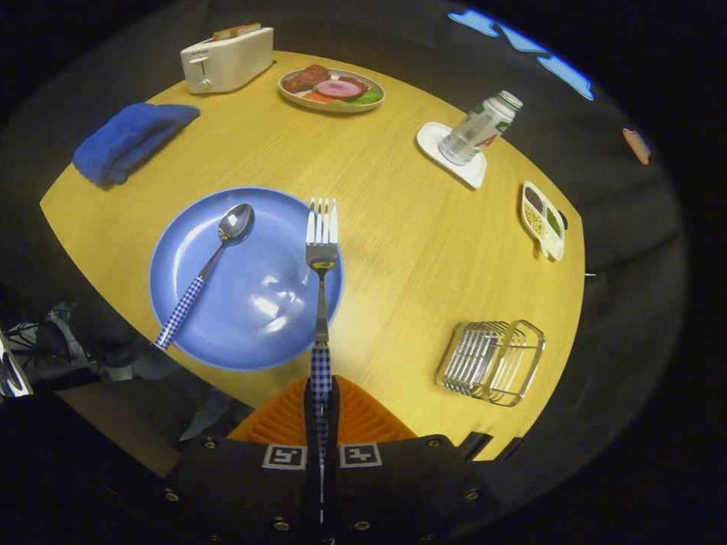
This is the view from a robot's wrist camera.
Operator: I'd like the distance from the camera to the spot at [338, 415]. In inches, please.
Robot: 3.6
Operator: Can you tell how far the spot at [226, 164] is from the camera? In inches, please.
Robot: 10.7
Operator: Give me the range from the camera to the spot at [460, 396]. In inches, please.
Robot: 11.3
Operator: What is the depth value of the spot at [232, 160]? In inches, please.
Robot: 10.9
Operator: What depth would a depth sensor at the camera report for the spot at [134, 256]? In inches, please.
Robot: 8.1
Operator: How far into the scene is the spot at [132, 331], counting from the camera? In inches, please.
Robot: 16.3
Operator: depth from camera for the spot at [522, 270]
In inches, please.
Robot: 14.3
